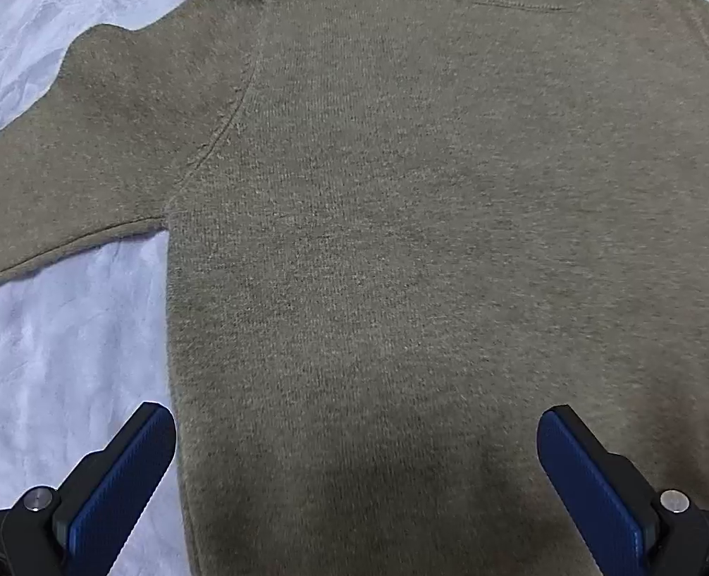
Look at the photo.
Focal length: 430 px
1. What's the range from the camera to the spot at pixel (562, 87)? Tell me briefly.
Estimated at 20.0 cm.
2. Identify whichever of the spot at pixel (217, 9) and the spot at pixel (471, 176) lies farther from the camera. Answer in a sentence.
The spot at pixel (217, 9) is deeper.
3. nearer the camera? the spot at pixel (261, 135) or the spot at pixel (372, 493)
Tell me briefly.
Looks like the spot at pixel (372, 493).
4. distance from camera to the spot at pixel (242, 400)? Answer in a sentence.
It's 18.0 cm away.
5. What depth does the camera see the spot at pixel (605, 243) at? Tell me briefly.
Roughly 17.7 cm from the viewpoint.
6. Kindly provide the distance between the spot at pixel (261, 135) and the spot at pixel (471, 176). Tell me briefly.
Roughly 10.4 cm.
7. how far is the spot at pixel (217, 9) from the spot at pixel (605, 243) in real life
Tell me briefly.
About 26.8 cm, straight-line.
